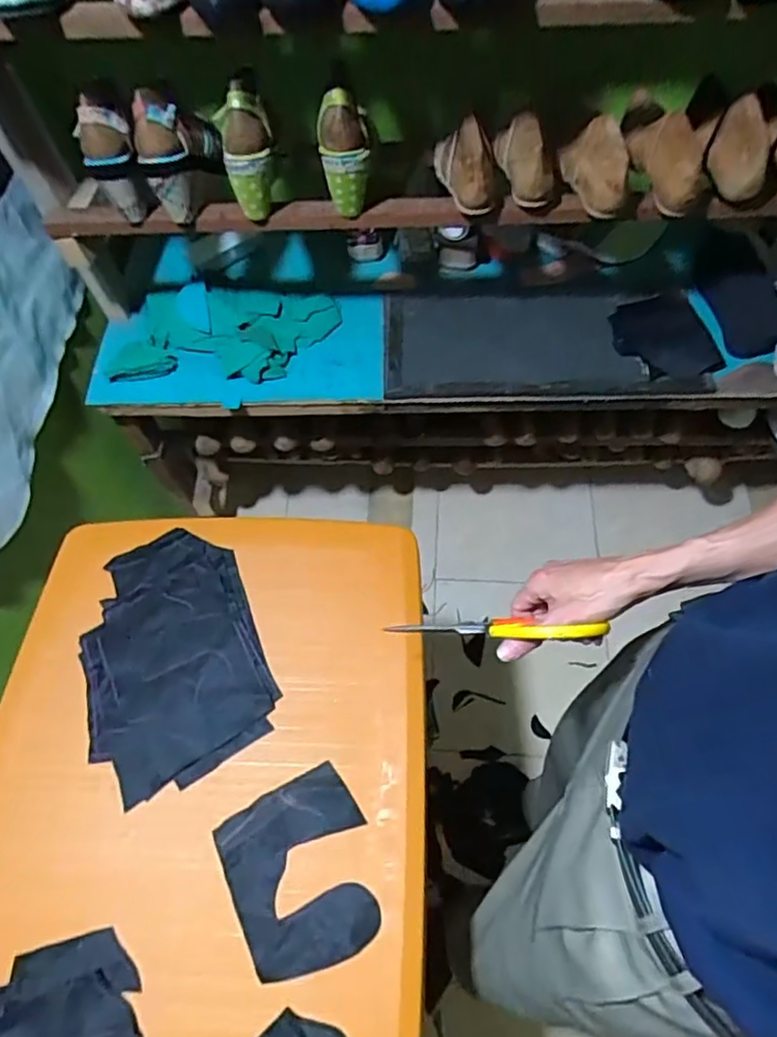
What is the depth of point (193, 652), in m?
0.719
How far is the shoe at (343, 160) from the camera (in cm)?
79.9
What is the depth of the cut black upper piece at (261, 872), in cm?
60.5
